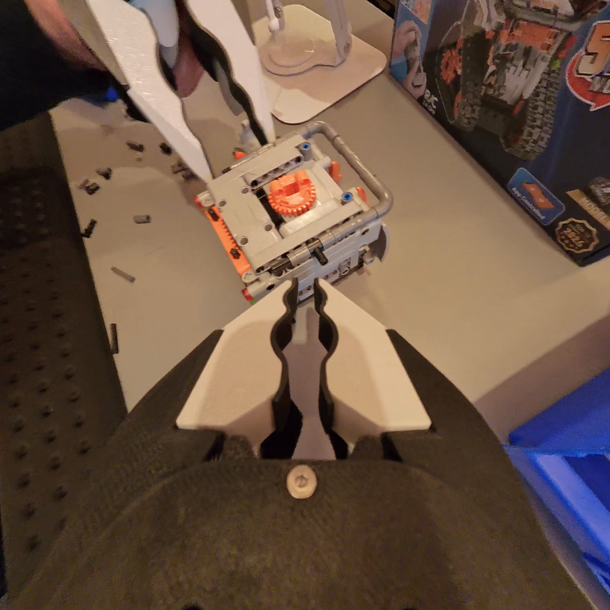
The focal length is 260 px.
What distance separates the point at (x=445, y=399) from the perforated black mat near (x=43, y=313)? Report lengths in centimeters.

The distance is about 34 centimeters.

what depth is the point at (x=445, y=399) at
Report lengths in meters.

About 0.07 meters.

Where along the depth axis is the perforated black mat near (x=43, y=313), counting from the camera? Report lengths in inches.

Roughly 10 inches from the viewpoint.

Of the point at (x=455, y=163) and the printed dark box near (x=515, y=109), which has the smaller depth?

Looks like the printed dark box near (x=515, y=109).

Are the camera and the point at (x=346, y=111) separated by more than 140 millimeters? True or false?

true

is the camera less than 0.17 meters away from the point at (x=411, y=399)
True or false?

true

